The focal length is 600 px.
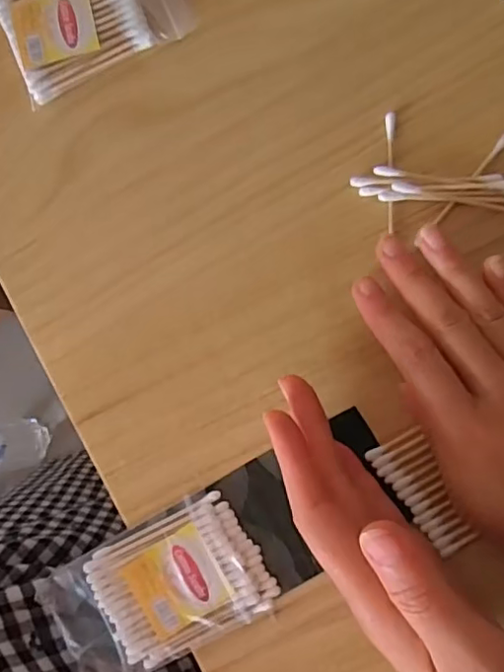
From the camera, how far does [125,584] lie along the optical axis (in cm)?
29.7

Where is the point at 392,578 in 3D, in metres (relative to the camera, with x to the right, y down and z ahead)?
(0.047, 0.081, 0.202)

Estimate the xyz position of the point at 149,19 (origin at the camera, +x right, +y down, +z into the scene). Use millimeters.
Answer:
(-54, -167, 310)

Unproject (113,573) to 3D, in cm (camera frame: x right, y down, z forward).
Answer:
(-6.8, 11.7, 29.8)

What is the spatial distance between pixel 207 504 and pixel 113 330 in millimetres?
102

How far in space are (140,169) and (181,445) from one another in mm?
147

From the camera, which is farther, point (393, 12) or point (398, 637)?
point (393, 12)

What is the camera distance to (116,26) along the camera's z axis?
307mm

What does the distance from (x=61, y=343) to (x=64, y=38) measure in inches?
6.29

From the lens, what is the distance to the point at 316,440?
258 mm

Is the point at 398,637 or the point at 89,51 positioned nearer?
the point at 398,637

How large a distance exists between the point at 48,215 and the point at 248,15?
0.495 ft

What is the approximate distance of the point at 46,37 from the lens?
1.011 feet

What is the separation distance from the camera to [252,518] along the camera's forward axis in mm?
298

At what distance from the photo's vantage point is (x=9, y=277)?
1.050 ft

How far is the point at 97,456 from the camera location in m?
0.311

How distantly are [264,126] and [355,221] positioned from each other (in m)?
0.070

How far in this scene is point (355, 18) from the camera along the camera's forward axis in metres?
0.306

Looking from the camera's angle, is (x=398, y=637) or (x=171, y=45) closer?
(x=398, y=637)

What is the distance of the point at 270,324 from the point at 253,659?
164mm

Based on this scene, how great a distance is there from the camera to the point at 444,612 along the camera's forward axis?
0.645ft
